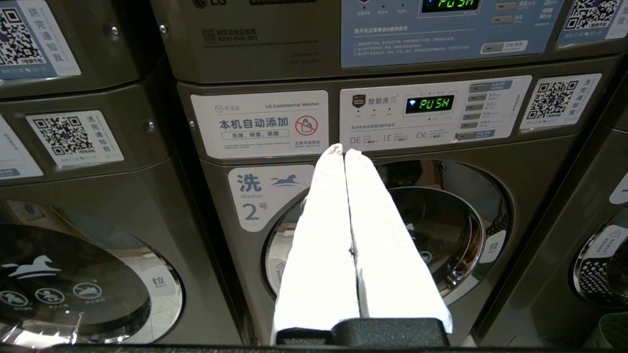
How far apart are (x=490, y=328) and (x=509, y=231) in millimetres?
464

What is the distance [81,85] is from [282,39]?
0.873ft

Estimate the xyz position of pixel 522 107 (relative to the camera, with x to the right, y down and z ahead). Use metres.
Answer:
(0.316, -0.110, 0.486)

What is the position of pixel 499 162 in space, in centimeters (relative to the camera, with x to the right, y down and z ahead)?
(31.5, -2.9, 54.7)

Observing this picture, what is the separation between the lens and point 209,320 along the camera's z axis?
31.68 inches

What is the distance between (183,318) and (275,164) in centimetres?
51.4

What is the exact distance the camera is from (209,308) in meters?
0.773

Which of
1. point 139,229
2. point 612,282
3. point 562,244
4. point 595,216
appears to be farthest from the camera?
point 612,282

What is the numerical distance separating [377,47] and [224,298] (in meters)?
0.669

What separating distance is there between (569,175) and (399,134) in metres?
0.412

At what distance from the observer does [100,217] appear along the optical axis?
55.0 cm

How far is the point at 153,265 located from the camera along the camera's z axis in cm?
64.3

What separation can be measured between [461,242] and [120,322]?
804 mm

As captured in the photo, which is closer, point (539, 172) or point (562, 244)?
point (539, 172)

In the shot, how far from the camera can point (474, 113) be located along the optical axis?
0.475 metres

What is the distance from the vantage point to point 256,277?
27.39 inches

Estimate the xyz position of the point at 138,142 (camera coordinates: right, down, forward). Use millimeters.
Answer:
(-263, -55, 481)

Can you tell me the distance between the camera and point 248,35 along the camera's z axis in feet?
1.253

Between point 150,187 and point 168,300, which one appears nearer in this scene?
point 150,187

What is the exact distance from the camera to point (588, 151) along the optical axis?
1.926ft

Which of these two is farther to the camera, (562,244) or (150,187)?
(562,244)

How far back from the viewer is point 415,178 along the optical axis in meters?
0.559

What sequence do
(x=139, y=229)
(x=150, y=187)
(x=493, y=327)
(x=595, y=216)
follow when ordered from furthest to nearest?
(x=493, y=327) → (x=595, y=216) → (x=139, y=229) → (x=150, y=187)
